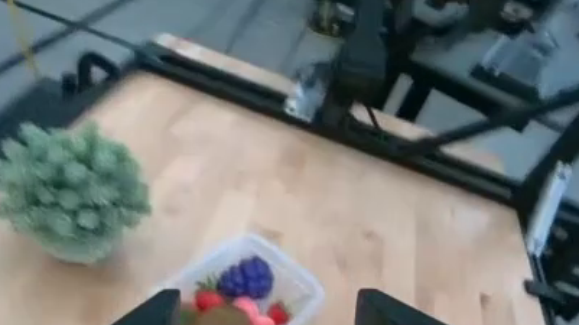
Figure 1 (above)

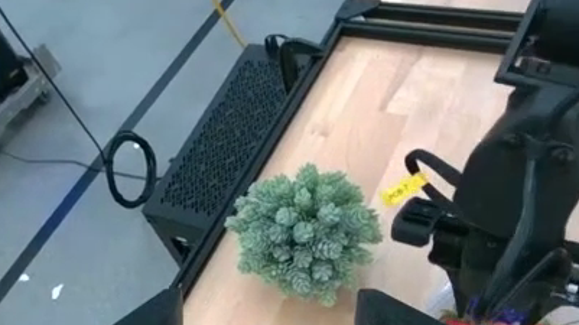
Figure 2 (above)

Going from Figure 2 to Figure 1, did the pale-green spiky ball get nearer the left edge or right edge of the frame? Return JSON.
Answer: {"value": "left edge"}
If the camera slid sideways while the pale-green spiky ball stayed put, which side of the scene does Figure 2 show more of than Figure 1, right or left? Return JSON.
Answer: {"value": "left"}
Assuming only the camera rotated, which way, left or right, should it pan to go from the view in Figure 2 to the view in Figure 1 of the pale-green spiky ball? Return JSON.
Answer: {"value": "right"}
